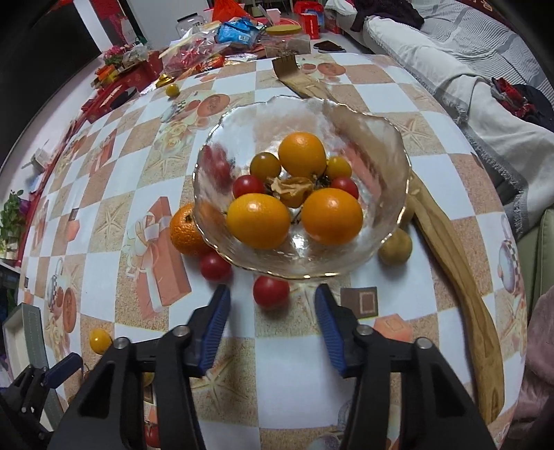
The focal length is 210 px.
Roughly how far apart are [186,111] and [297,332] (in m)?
0.27

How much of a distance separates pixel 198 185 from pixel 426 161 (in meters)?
0.19

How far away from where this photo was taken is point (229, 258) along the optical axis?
0.308ft

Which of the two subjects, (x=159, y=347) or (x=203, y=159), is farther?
(x=203, y=159)

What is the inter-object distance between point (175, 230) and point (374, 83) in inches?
11.17

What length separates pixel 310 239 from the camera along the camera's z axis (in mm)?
127

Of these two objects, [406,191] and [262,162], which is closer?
[406,191]

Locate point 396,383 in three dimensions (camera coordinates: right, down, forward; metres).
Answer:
(0.080, 0.095, 0.094)

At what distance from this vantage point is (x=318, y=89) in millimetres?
195

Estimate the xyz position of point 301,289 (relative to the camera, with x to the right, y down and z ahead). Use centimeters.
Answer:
(1.8, 3.3, 12.9)

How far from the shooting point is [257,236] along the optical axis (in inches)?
4.59

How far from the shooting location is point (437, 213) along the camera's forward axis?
0.394 feet

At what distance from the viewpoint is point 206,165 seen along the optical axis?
0.12 m

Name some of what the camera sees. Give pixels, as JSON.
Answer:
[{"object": "glass bowl", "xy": [379, 240]}]

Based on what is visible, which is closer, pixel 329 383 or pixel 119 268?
pixel 329 383

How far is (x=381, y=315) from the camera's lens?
0.376 feet

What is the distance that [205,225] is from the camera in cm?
10.4

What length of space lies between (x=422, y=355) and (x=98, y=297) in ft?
0.79
